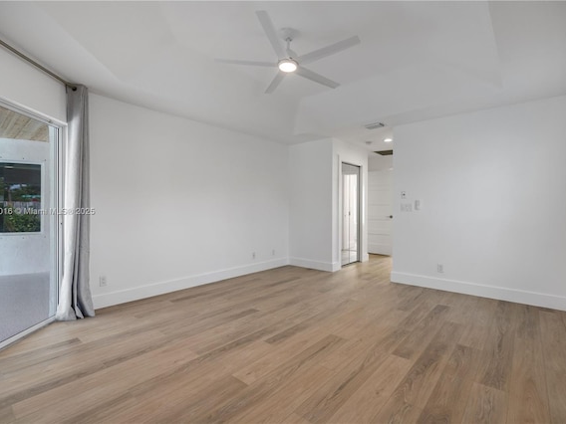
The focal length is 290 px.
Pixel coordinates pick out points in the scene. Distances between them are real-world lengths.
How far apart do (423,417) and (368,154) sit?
653cm

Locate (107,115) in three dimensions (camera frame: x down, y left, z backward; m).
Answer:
(-1.21, 2.22, -3.67)

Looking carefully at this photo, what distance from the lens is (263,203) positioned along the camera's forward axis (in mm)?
5786

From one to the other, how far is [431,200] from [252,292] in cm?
309

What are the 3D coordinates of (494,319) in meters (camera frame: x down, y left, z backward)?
(1.21, -2.36, -3.19)

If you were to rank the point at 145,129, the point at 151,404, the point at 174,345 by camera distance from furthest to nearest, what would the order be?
the point at 145,129 → the point at 174,345 → the point at 151,404

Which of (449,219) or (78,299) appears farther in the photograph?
(449,219)

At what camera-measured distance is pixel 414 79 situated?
12.3ft

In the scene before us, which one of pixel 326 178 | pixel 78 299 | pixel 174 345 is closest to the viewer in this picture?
pixel 174 345

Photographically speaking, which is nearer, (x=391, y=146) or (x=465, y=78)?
(x=465, y=78)

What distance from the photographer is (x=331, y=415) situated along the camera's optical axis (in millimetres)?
1742

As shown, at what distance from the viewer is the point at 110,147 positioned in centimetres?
370

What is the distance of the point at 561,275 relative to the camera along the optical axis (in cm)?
349

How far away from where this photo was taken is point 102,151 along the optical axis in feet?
11.9

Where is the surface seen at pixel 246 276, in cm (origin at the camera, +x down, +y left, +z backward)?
(117, 66, -526)

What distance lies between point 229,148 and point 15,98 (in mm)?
2889

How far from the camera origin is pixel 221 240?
5.02 metres

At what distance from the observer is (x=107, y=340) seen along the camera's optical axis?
2.74 metres

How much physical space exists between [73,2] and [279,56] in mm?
1670

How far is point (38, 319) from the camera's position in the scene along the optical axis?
3067mm

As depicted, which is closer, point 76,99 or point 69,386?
point 69,386

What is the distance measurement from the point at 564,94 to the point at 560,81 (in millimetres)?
487

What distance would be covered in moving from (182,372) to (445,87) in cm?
421
